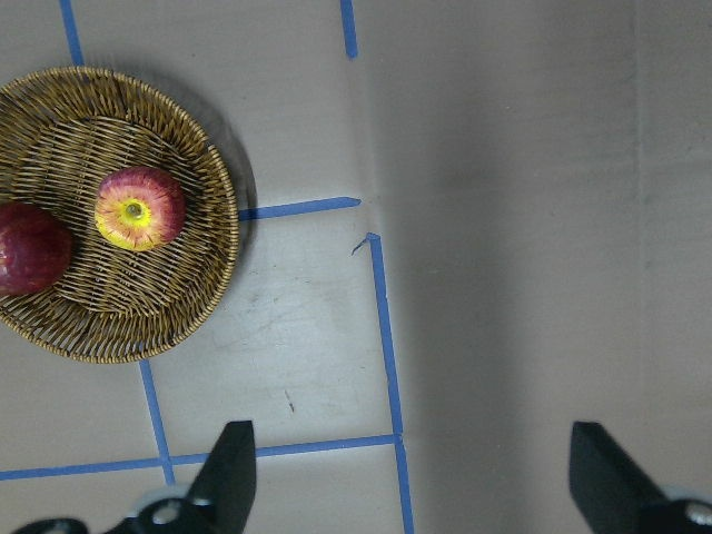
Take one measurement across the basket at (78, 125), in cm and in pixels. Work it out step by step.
Real span: about 24.9 cm
Edges: (119, 73), (119, 362)
Span in pixels = 362 - 73 = 289 px
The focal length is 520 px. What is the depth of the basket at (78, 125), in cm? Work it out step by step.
Distance from the camera = focal length * real span / span in pixels = 520 * 24.9 / 289 = 44.8 cm
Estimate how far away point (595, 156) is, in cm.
45.7
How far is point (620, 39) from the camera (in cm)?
43.5
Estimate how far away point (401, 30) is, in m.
0.439
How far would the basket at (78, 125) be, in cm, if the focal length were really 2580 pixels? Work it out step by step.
Distance from the camera = focal length * real span / span in pixels = 2580 * 24.9 / 289 = 222.3 cm
